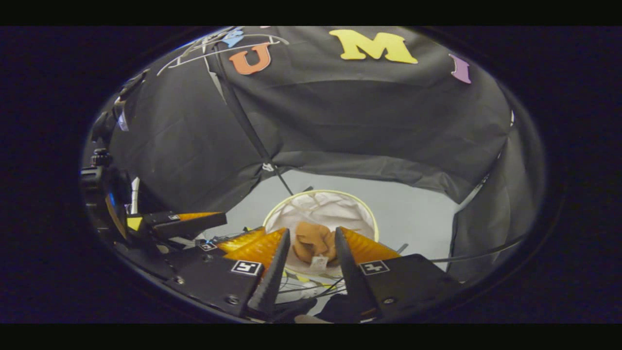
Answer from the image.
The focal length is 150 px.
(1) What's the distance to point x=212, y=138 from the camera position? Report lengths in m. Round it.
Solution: Somewhere near 0.77 m.
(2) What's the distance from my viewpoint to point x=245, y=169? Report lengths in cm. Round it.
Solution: About 117 cm.
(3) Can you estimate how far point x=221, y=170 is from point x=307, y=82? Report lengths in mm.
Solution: Around 1034 mm.
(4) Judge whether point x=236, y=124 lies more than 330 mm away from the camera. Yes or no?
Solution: Yes.
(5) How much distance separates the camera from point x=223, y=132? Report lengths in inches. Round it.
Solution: 30 in or so.
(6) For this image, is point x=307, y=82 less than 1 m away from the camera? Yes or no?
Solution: Yes.
